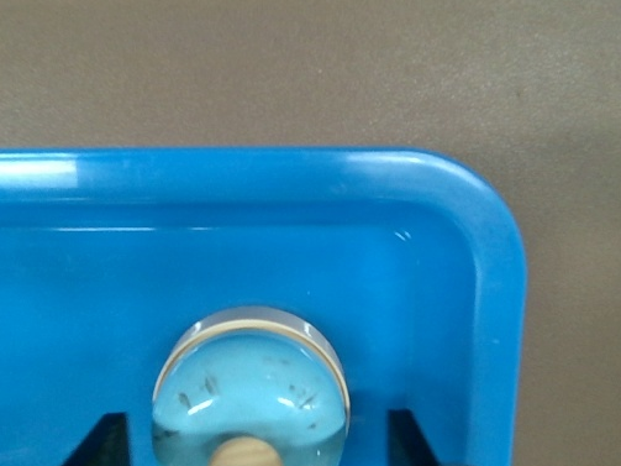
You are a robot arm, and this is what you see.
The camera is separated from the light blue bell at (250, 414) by 125 millimeters.
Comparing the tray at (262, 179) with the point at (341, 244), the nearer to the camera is the tray at (262, 179).
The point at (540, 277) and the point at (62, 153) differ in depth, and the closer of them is the point at (62, 153).
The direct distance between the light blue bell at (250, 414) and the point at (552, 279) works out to 112 millimeters.
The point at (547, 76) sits 157 millimeters from the camera.
